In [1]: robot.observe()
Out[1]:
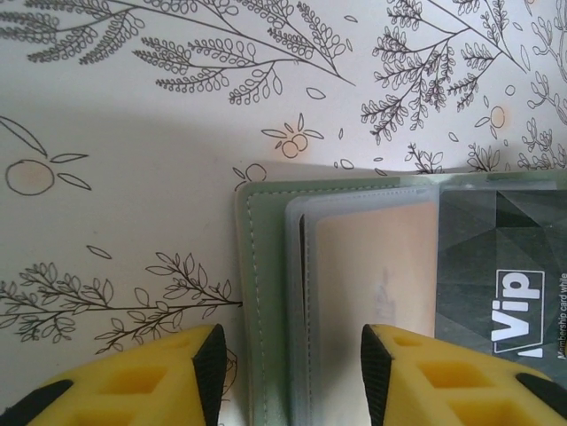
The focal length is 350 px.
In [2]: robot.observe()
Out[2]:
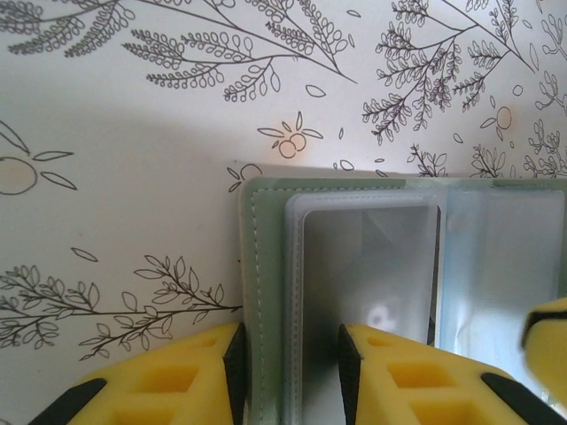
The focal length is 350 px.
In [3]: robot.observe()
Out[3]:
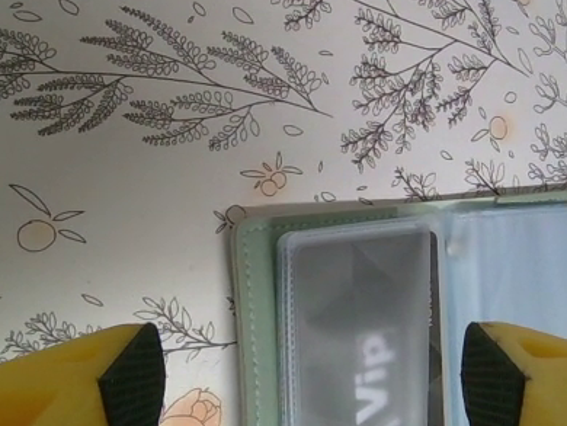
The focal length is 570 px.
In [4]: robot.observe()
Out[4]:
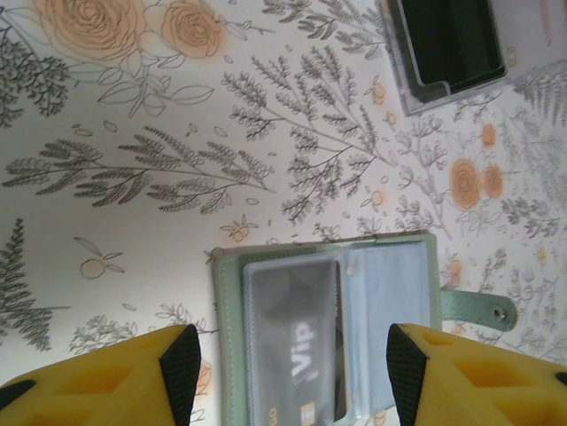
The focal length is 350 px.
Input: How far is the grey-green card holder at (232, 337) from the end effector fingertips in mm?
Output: about 72 mm
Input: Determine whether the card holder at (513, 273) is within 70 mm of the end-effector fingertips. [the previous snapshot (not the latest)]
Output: nope
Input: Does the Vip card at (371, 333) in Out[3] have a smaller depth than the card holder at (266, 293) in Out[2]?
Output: nope
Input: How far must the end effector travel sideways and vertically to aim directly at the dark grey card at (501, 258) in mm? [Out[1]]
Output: 71 mm to the right, 7 mm up
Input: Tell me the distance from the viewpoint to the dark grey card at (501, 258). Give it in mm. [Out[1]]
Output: about 117 mm
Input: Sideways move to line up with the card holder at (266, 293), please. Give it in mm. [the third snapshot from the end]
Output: 7 mm to the left
